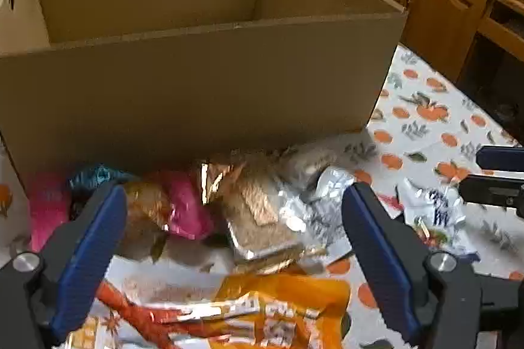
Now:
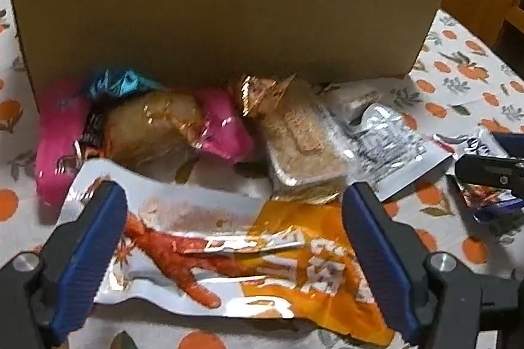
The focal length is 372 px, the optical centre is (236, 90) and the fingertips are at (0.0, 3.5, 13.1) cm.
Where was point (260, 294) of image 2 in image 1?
out of view
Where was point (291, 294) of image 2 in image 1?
out of view
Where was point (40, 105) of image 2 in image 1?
[27, 192]
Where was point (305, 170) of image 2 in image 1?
[261, 242]
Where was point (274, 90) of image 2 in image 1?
[230, 175]
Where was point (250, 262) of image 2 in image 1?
[216, 326]
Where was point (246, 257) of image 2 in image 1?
[212, 322]
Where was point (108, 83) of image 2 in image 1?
[84, 179]
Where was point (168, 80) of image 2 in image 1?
[136, 167]
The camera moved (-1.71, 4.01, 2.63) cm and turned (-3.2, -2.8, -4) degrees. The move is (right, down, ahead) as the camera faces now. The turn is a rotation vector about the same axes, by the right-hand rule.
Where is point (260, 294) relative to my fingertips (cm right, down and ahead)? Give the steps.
Match in image 1: out of view, so can't triangulate
Depth ~ 14.3 cm
Right of the camera ~ 1.0 cm
Down from the camera ~ 8.8 cm
From the fingertips = (right, down, depth) - fingertips = (1.0, 8.8, 14.3) - (0.0, 3.5, 13.1) = (1.0, 5.3, 1.2) cm
Between the fingers? no
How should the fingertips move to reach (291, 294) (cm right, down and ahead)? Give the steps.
Match in image 1: out of view, so can't triangulate
Depth ~ 14.4 cm
Right of the camera ~ 2.4 cm
Down from the camera ~ 8.9 cm
From the fingertips = (right, down, depth) - fingertips = (2.4, 8.9, 14.4) - (0.0, 3.5, 13.1) = (2.4, 5.4, 1.3) cm
Between the fingers? no
